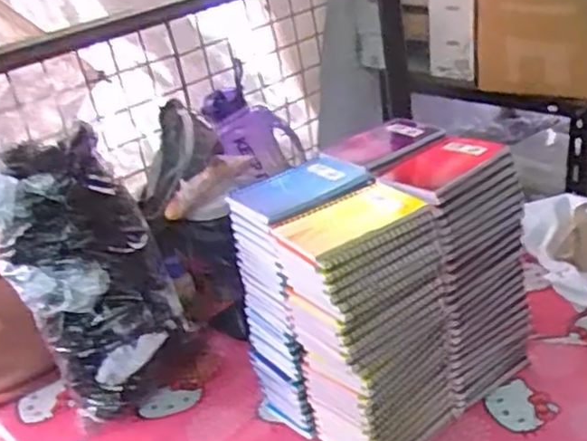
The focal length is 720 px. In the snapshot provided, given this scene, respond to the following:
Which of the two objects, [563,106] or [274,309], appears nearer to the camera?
[274,309]

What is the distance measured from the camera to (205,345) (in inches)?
38.66

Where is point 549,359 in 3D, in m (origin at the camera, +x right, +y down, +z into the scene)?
(0.318, 0.173, 0.872)

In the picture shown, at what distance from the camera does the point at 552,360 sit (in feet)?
2.849

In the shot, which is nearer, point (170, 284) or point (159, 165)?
point (170, 284)

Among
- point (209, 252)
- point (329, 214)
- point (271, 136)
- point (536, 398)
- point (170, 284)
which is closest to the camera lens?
point (329, 214)

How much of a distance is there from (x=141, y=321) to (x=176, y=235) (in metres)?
0.205

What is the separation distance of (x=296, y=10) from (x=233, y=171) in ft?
1.347

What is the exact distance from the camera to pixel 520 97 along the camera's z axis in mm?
1221

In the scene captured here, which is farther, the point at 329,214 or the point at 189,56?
the point at 189,56

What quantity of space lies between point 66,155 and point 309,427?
0.420 meters

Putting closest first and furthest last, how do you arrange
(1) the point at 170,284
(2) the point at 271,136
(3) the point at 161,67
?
1. (1) the point at 170,284
2. (2) the point at 271,136
3. (3) the point at 161,67

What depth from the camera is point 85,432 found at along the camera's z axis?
2.917ft

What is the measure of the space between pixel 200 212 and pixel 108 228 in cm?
19.1

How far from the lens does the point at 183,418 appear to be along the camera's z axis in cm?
88.9

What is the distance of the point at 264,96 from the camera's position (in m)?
1.431

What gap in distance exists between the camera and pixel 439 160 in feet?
2.533

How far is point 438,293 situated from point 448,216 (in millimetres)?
80

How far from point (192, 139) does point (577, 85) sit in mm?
622

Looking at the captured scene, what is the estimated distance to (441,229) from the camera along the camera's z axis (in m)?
0.697

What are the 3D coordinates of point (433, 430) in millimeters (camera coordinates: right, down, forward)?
(156, 234, 790)

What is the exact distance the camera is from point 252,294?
79.2cm

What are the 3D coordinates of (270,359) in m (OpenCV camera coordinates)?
(-0.025, 0.159, 0.828)
